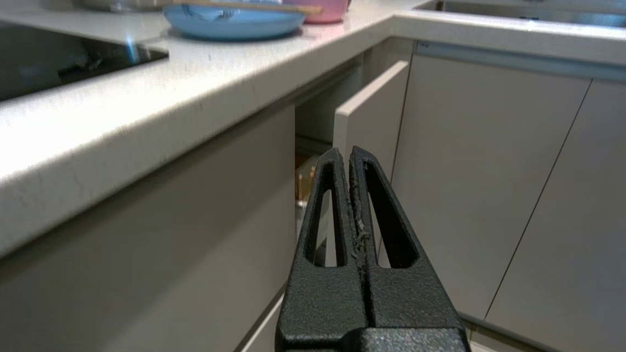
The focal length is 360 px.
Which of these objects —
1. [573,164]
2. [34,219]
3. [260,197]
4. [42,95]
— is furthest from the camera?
[573,164]

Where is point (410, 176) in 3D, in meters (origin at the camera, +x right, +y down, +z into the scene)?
(0.236, 0.002, 0.859)

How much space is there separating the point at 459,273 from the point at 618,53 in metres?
0.594

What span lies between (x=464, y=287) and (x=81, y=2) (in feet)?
3.508

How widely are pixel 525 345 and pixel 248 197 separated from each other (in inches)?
38.50

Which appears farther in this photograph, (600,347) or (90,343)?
(600,347)

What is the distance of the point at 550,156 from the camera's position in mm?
702

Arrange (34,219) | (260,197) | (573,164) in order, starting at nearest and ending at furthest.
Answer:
(34,219), (260,197), (573,164)

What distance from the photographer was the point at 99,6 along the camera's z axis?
0.600 meters

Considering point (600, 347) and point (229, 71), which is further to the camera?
point (600, 347)

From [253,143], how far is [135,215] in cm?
16.6

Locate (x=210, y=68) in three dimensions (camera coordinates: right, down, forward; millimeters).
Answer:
(-101, -105, 344)

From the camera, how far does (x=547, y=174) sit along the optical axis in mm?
720

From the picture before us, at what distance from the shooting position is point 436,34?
0.676 metres

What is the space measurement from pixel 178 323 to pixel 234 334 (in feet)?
0.493

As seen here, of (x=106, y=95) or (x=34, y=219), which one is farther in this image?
(x=106, y=95)

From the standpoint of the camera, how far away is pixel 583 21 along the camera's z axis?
0.924m

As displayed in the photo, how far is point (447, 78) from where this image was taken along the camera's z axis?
2.359 feet

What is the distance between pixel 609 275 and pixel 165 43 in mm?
973

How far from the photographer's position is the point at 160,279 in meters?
0.331

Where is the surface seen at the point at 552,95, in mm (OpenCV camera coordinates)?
(447, -150, 652)

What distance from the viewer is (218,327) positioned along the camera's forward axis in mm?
463

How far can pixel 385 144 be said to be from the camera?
68.8 cm
